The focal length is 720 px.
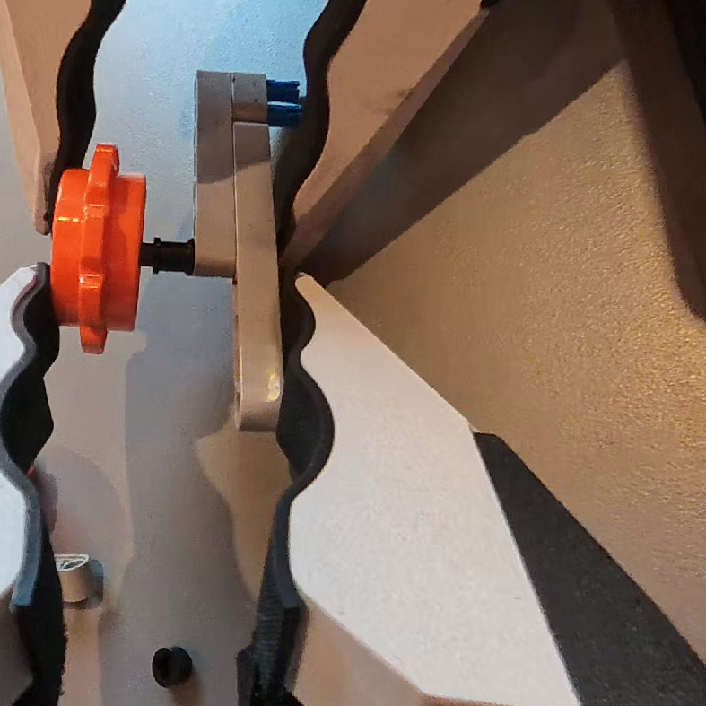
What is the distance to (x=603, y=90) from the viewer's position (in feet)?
0.467

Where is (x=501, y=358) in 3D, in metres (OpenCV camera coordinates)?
(0.023, 0.001, 0.137)

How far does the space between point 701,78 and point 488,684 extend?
0.101 metres

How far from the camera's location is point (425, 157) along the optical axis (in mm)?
153

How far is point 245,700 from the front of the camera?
5.40 inches

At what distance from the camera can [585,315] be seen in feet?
0.439

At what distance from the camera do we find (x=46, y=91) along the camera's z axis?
115mm

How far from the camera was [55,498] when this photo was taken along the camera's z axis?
0.552 ft

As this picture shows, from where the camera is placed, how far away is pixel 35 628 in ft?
0.224

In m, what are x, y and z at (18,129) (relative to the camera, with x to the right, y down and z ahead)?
(-0.064, -0.043, 0.126)

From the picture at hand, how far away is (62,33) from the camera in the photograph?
110 millimetres

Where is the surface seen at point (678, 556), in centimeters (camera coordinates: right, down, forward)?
(4.4, 2.9, 12.1)

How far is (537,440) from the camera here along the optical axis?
13.2cm
